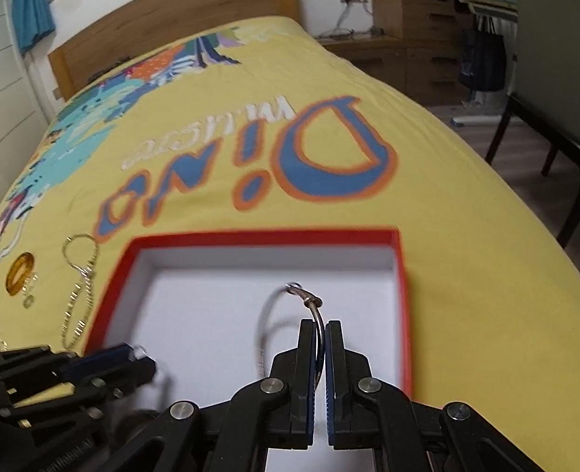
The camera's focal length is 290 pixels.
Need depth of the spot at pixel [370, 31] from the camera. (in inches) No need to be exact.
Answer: around 54 in
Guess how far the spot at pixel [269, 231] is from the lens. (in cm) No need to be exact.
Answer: around 18 cm
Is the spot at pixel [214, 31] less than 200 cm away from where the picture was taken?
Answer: yes
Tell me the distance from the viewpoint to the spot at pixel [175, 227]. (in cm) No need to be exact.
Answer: around 26 cm
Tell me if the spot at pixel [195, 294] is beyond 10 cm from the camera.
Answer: yes
